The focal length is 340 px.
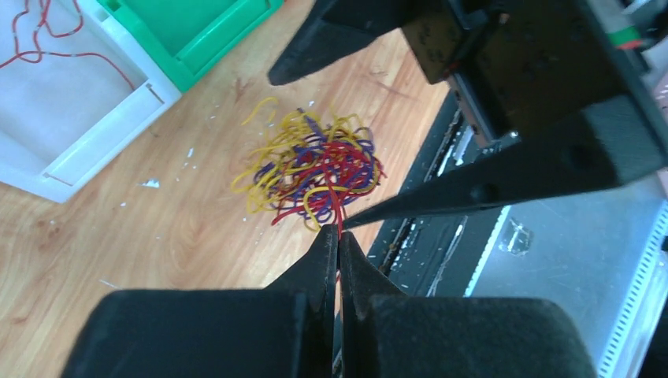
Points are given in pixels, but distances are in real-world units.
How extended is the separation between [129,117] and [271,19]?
0.160m

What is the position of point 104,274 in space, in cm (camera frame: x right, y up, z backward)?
(-20.2, -7.0, -28.8)

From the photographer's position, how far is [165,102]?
264 mm

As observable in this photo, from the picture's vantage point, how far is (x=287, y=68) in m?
0.170

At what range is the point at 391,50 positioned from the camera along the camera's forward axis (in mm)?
377

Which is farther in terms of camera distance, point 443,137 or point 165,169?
point 443,137

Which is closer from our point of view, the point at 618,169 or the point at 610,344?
the point at 618,169

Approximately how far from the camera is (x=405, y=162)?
1.296 ft

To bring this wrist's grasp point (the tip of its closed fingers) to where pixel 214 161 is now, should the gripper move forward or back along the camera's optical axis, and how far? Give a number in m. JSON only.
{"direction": "forward", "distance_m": 0.166}

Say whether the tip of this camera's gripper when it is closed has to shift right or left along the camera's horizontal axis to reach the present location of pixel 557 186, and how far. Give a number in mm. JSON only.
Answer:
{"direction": "right", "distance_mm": 64}

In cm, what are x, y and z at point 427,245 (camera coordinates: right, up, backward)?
(10.7, -6.5, -41.6)

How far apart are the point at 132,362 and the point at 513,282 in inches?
20.76

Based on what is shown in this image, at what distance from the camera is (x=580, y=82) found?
96 millimetres

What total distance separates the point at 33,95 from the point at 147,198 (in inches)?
4.35

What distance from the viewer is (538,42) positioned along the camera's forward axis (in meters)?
0.103

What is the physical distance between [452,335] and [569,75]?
0.327ft

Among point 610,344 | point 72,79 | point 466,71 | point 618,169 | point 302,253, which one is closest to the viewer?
point 618,169

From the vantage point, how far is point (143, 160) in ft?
0.960

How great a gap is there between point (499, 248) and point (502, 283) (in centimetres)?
5.2

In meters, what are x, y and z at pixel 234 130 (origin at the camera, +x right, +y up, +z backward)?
(-0.099, 0.058, -0.319)

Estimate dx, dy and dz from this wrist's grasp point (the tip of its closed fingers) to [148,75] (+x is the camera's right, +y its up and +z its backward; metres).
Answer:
(-0.137, 0.103, -0.093)

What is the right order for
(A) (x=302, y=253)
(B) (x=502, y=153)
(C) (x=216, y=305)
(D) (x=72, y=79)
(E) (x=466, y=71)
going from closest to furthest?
1. (C) (x=216, y=305)
2. (B) (x=502, y=153)
3. (E) (x=466, y=71)
4. (D) (x=72, y=79)
5. (A) (x=302, y=253)

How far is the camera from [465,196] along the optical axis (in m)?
0.124

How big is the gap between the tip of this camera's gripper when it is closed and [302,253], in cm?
21.4

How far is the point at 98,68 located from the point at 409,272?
1.210 ft

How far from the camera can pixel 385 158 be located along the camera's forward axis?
1.262 feet

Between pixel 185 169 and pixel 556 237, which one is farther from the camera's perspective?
pixel 556 237
